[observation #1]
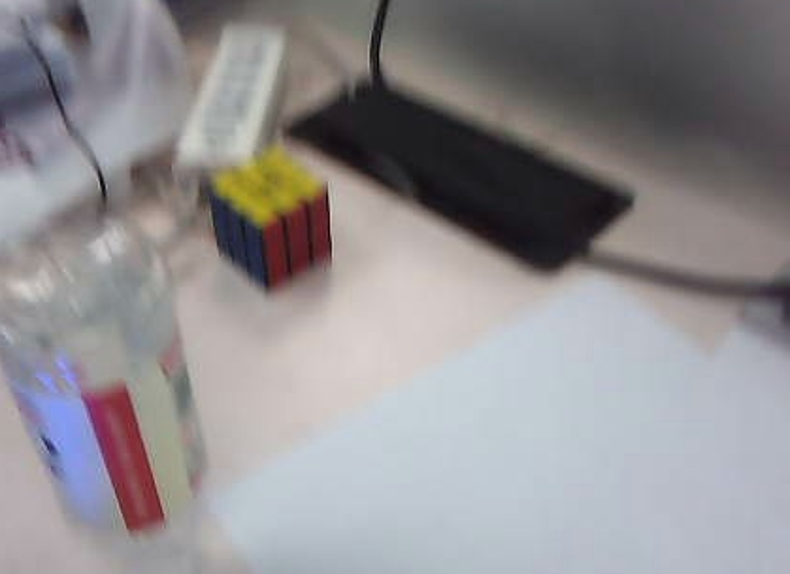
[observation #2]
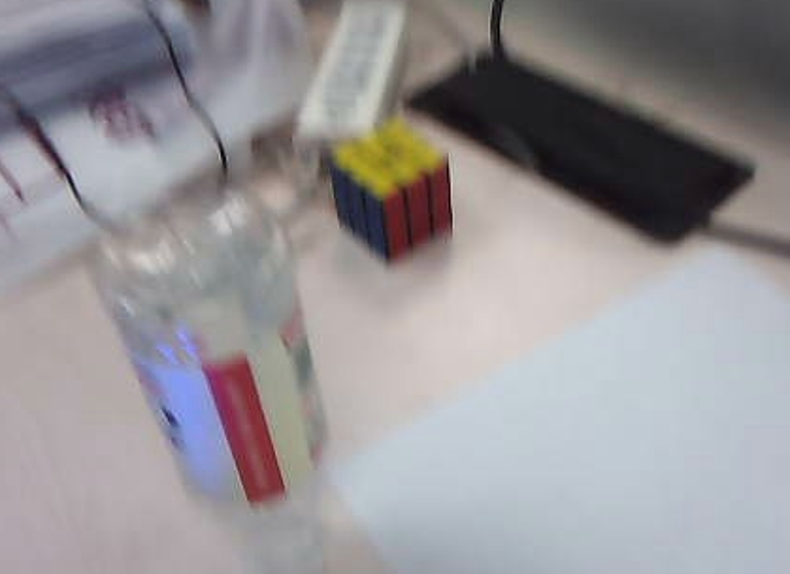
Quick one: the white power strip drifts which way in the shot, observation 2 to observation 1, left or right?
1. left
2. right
1.
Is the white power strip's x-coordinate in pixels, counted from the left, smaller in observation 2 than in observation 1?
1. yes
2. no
2.
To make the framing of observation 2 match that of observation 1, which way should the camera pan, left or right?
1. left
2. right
2.
